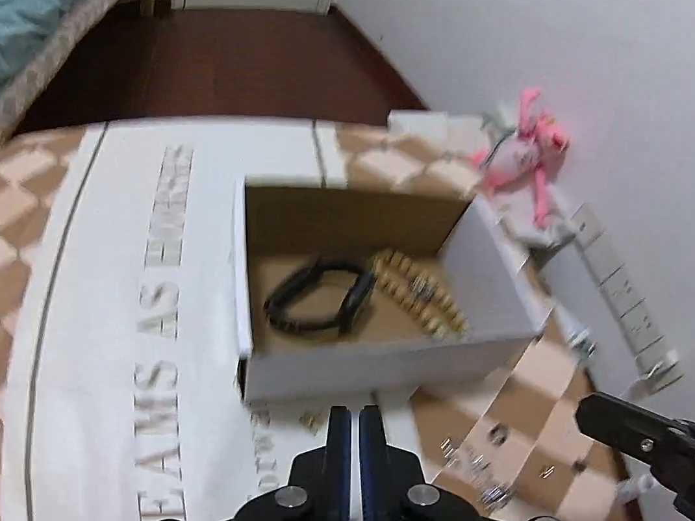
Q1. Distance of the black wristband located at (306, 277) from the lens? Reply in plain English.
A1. The camera sees the black wristband located at (306, 277) at a depth of 27.3 centimetres.

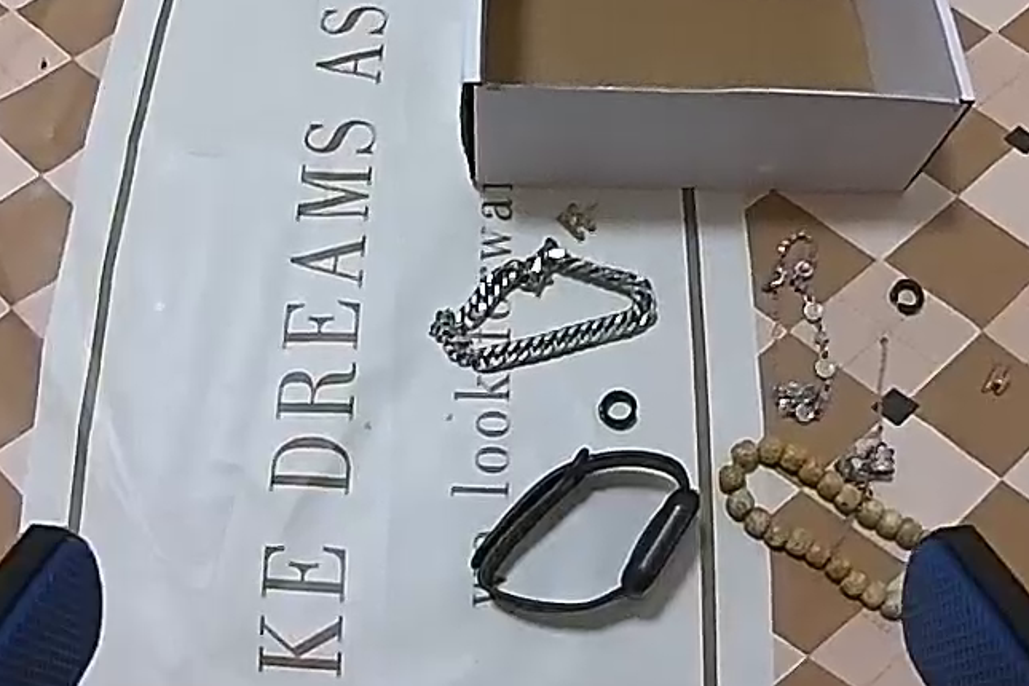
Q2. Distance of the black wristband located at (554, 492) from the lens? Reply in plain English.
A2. The camera sees the black wristband located at (554, 492) at a depth of 32.4 centimetres.

